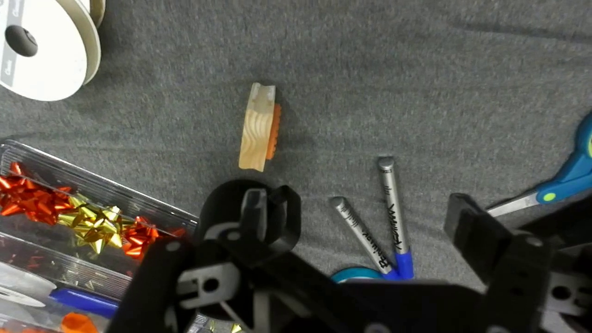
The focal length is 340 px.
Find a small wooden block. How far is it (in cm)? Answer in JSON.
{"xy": [257, 128], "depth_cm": 24.5}
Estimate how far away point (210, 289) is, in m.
0.11
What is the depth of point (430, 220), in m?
0.35
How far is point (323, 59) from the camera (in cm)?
26.0
